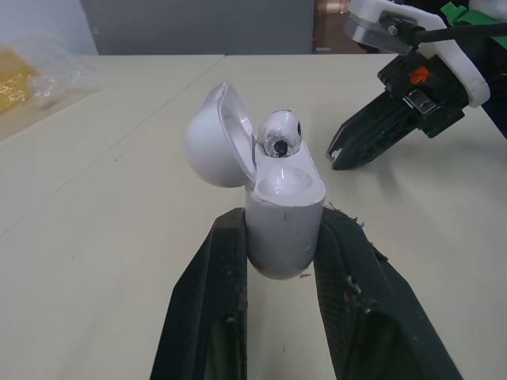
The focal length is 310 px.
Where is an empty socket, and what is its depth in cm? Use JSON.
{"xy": [287, 187], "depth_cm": 7.7}
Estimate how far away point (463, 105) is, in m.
0.208
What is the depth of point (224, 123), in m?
0.074
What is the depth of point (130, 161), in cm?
32.3
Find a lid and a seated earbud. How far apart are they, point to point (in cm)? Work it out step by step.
Lid: pixel (212, 138), depth ~ 7.2 cm
Seated earbud: pixel (278, 134), depth ~ 8.4 cm
Difference across the image ~ 1.6 cm
Depth difference = 8.4 - 7.2 = 1.2 cm
Distance = sqrt(difference across the image**2 + depth difference**2) = sqrt(1.6**2 + 1.2**2) = 2.0 cm
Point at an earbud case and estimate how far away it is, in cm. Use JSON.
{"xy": [285, 237], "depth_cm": 7.8}
